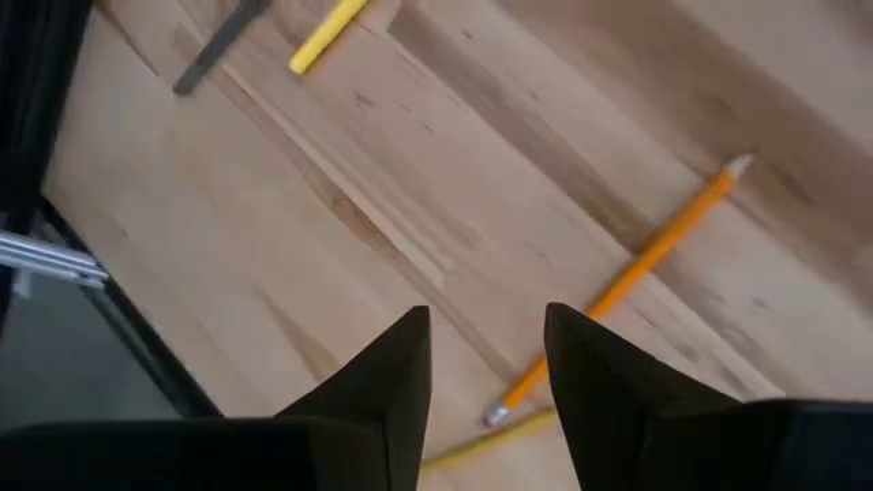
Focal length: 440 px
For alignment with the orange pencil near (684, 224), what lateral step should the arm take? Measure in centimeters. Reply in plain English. 9.2 cm right, approximately.
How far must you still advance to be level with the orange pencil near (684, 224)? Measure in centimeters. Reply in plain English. 8.5 cm along the approach axis.
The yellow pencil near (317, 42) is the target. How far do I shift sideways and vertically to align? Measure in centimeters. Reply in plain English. Just 8.2 cm left and 7.5 cm up.
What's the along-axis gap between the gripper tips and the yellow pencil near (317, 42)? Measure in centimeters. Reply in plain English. About 17.1 cm, forward only.
